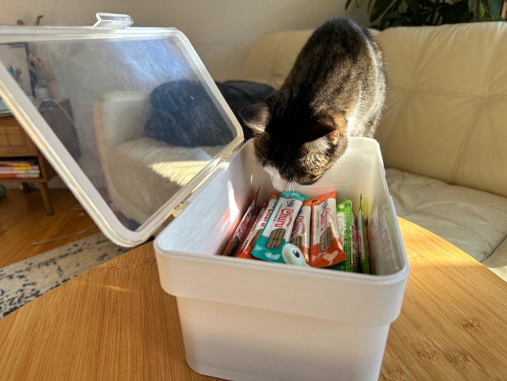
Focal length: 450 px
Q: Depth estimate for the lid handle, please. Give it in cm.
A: 64.5
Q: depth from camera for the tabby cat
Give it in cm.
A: 83.9
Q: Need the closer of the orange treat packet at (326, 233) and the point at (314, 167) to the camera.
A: orange treat packet at (326, 233)
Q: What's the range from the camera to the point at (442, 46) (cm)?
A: 122.0
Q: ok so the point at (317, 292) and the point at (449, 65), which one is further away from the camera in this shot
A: point at (449, 65)
